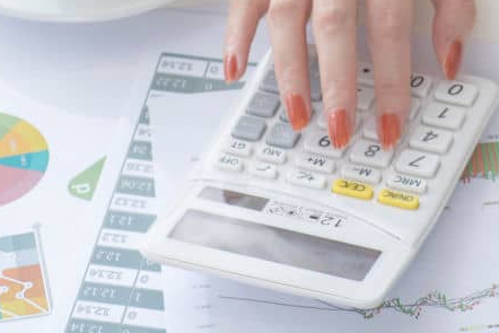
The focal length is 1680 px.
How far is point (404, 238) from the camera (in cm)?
68.3
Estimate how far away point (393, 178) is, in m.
0.702
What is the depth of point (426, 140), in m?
0.715
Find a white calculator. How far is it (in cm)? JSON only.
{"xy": [323, 190], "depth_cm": 70.2}
